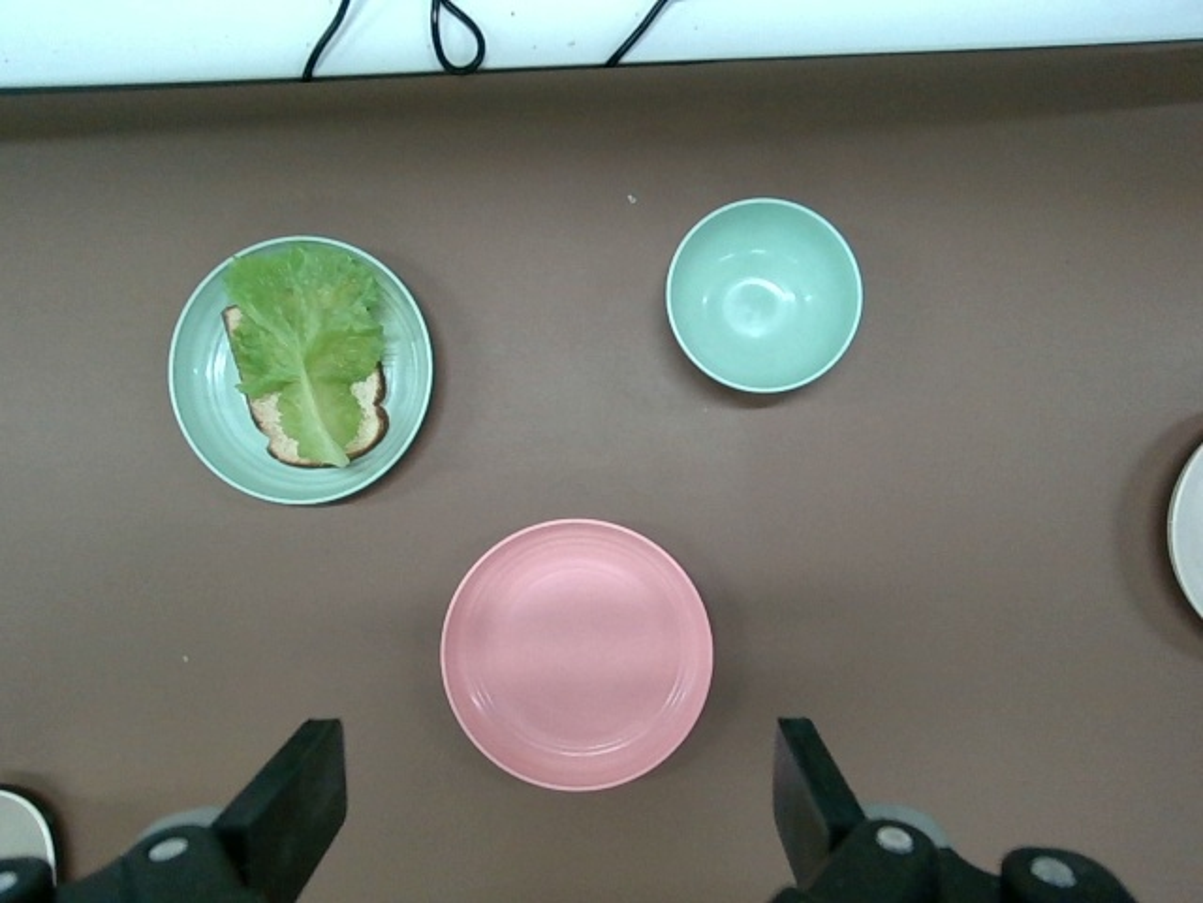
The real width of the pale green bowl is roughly 13.7cm.
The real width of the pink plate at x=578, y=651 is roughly 19.7cm.
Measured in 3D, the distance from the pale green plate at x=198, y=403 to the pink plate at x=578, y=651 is 34.2cm.
